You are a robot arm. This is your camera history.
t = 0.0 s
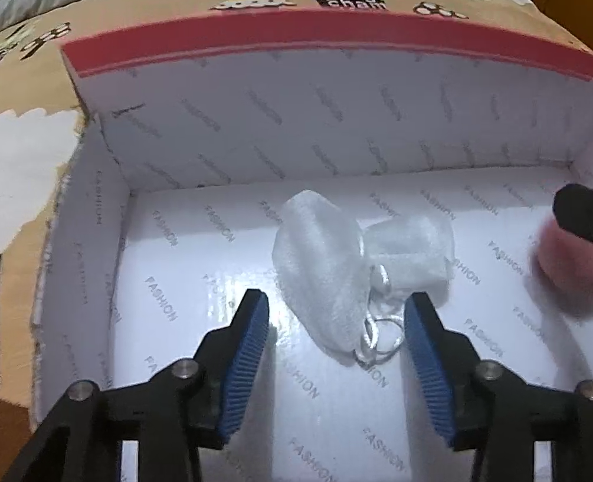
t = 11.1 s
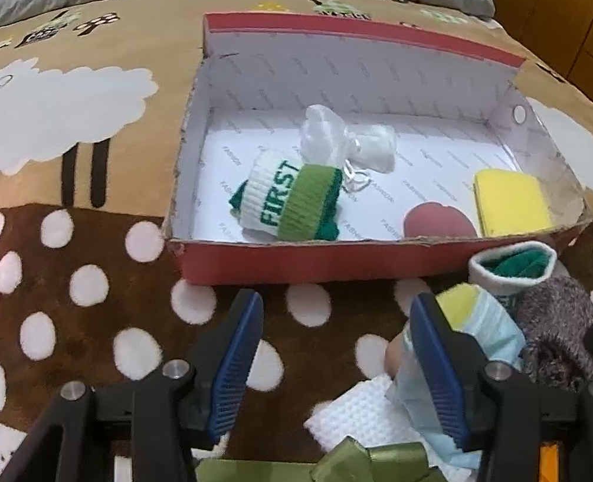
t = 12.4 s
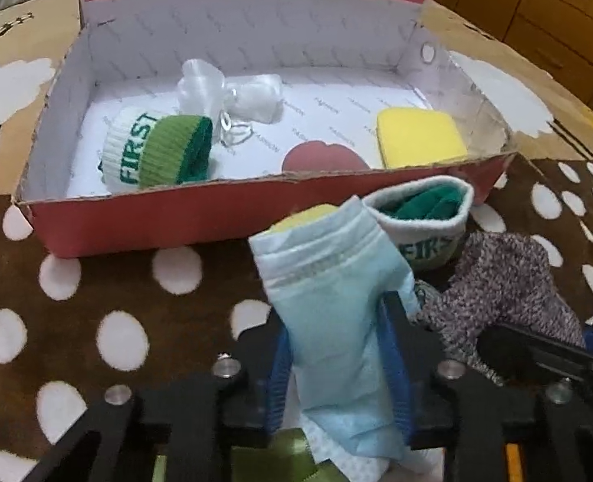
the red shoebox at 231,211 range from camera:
16.3 centimetres.
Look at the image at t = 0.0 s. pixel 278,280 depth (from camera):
14.9 centimetres.
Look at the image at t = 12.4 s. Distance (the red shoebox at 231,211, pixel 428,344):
10.6 centimetres.
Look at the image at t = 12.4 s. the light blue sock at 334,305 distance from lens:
10.1 centimetres.
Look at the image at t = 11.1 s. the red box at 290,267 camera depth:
19.0 centimetres.
